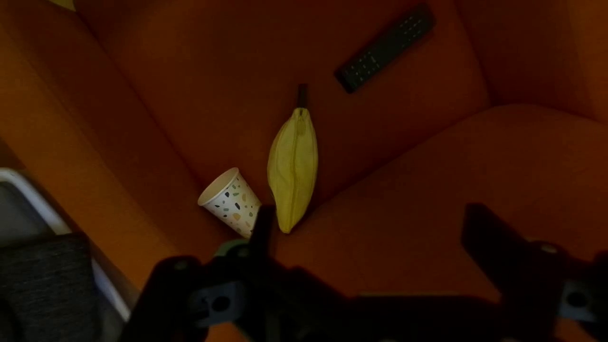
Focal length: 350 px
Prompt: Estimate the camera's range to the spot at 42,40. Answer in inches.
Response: Approx. 16 in.

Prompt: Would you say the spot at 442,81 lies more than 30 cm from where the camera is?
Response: Yes.

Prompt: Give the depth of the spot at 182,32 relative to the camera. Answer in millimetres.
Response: Approx. 572 mm.

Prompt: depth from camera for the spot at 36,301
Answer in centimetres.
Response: Approx. 59 cm.

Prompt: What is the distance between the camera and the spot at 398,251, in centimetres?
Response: Approx. 45 cm.

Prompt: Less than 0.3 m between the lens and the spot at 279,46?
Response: No.

